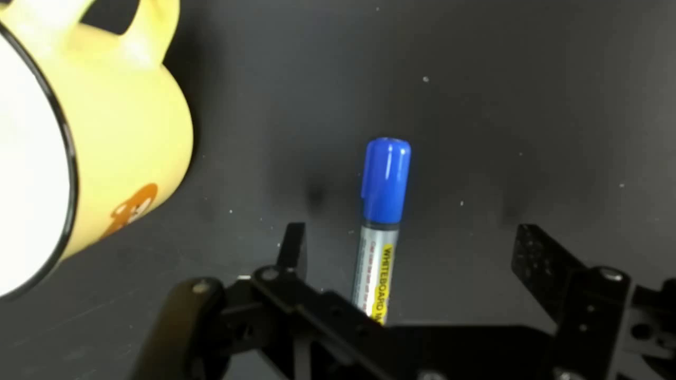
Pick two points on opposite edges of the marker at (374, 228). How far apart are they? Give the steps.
True size ~ 1.7 cm
Edges: (361, 227), (398, 232)
Apparent size = sqrt((398 - 361)**2 + (232 - 227)**2) = 37 px
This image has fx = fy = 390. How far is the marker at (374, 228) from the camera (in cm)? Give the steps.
Distance from the camera = focal length * true size / apparent size = 390 * 1.7 / 37 = 17.9 cm
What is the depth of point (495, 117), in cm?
17.0
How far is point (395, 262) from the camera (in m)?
0.191
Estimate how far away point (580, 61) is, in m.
0.162
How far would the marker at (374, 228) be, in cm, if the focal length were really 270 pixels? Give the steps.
Distance from the camera = focal length * true size / apparent size = 270 * 1.7 / 37 = 12.4 cm
